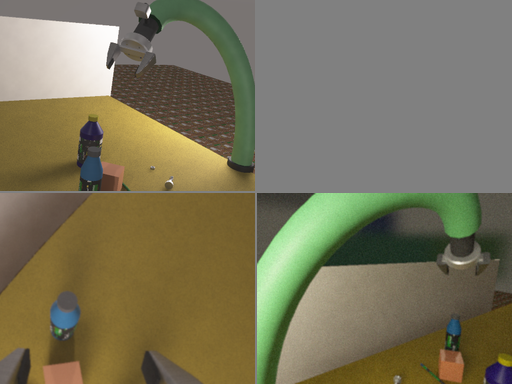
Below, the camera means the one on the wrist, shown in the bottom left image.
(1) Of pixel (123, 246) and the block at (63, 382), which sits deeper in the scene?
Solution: pixel (123, 246)
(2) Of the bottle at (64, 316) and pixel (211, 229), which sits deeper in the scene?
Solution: pixel (211, 229)
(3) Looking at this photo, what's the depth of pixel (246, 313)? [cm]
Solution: roughly 64.3 centimetres
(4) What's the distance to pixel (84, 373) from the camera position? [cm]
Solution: roughly 43.0 centimetres
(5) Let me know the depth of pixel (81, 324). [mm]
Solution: roughly 472 millimetres
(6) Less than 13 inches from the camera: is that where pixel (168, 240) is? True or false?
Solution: false
